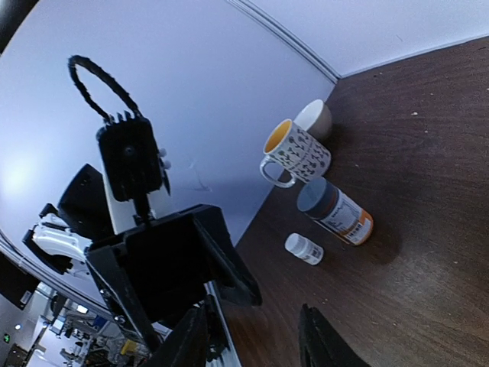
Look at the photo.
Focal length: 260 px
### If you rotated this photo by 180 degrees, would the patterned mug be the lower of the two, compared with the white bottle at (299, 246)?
Yes

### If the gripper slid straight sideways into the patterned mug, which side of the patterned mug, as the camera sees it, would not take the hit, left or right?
Right

